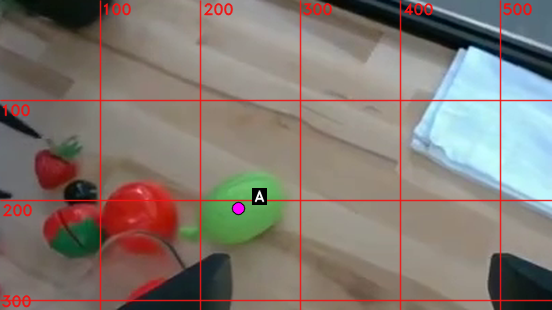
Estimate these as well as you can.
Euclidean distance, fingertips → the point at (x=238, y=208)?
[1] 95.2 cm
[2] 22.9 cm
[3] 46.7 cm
[2] 22.9 cm
